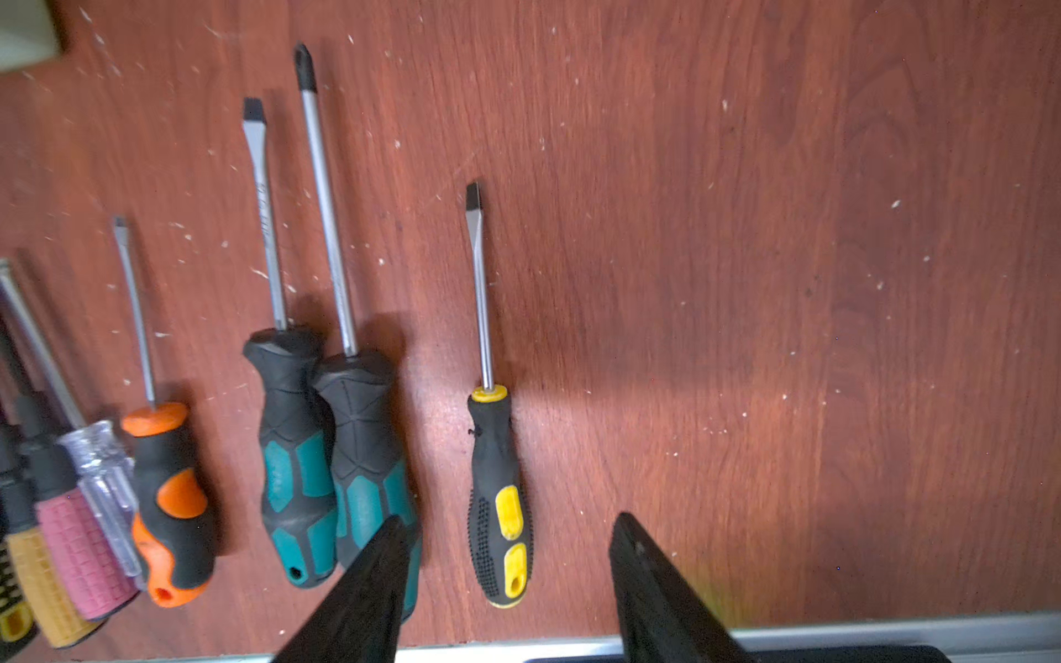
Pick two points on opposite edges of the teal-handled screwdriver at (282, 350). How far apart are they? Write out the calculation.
Real span ~ 17.3 cm
Edges: (253, 98), (310, 586)
Span in pixels = sqrt((310 - 253)**2 + (586 - 98)**2) = 491 px
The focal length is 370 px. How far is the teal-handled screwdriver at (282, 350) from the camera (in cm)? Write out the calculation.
Distance = focal length * real span / span in pixels = 370 * 17.3 / 491 = 13.0 cm
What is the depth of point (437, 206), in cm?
14.4
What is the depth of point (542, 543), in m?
0.17
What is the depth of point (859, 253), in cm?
14.2
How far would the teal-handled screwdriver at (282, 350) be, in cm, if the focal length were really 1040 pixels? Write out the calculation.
Distance = focal length * real span / span in pixels = 1040 * 17.3 / 491 = 36.6 cm
